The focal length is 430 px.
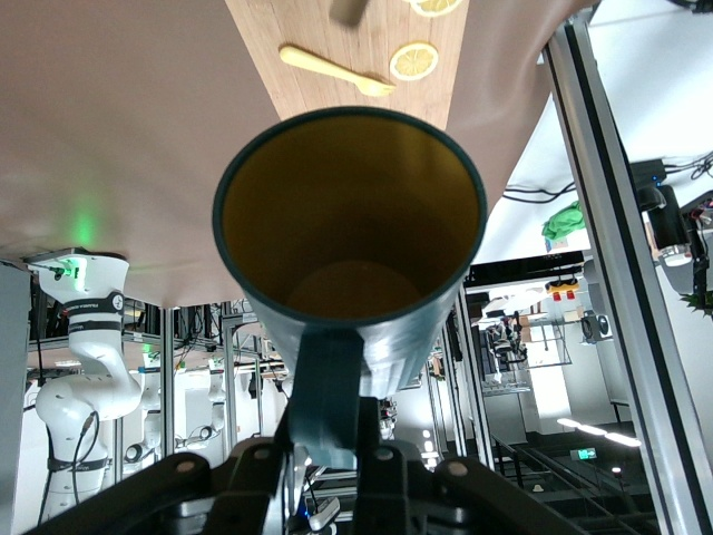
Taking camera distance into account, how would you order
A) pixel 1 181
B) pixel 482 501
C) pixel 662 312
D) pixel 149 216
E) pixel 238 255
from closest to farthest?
1. pixel 482 501
2. pixel 238 255
3. pixel 662 312
4. pixel 1 181
5. pixel 149 216

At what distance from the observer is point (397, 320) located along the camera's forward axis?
0.115m

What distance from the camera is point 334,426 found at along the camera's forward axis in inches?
4.32

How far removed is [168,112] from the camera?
57.0 centimetres

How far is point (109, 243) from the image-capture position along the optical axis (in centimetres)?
99.5

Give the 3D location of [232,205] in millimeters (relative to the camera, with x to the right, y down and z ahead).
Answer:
(-41, -21, 138)

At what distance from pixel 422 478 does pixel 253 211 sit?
0.101 meters

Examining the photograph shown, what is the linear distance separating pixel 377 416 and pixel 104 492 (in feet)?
0.262

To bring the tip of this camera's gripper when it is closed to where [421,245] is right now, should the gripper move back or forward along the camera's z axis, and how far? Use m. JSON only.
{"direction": "forward", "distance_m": 0.021}

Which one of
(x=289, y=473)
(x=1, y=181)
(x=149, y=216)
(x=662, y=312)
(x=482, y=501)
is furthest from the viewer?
(x=149, y=216)

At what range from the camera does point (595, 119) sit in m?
0.471

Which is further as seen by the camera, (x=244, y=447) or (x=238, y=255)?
(x=238, y=255)

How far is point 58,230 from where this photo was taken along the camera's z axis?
893 millimetres

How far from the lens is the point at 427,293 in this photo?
7.83 inches

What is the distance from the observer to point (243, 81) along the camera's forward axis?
532 mm

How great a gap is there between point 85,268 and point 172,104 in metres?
0.661

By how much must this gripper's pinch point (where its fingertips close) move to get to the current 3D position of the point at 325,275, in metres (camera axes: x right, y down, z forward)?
(-0.006, -0.061, 0.047)

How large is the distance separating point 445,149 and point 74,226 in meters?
0.966

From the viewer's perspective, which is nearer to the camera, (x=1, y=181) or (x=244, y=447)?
(x=244, y=447)

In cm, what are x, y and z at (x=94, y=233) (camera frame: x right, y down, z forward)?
(-57.5, -8.4, 92.8)

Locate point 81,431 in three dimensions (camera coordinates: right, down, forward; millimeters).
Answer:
(-601, 345, 924)

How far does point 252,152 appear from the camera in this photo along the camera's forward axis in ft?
0.461

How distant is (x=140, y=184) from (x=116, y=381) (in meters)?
0.546

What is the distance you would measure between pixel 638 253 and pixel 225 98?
516mm

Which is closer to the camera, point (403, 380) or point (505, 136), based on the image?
point (403, 380)

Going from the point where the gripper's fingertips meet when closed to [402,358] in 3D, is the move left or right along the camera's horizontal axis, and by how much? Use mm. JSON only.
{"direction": "right", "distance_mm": 24}

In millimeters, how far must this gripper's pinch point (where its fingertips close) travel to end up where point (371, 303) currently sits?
62
